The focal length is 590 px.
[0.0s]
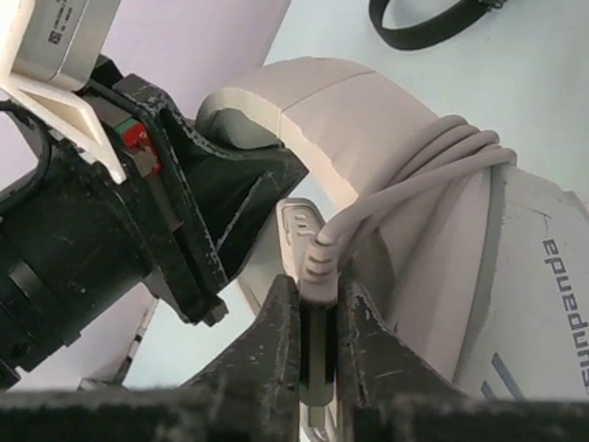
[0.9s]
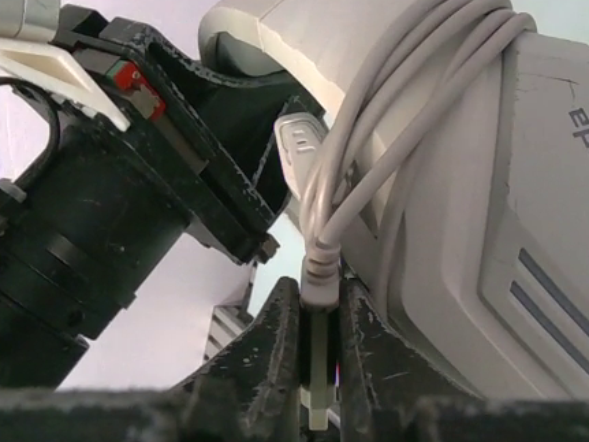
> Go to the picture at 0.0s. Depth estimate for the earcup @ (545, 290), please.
16.5 cm
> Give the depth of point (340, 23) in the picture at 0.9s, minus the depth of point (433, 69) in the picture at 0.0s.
-41.2 cm
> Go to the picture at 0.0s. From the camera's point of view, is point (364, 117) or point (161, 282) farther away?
point (161, 282)
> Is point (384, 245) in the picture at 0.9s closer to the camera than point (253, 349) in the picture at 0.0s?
nope
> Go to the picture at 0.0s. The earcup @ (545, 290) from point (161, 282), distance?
13.4 cm
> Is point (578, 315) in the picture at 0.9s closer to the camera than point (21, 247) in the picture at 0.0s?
yep
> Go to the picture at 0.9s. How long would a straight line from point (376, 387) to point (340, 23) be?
11.6 cm
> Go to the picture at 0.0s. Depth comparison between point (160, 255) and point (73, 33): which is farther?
point (160, 255)
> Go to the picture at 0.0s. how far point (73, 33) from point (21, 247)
7.4 cm
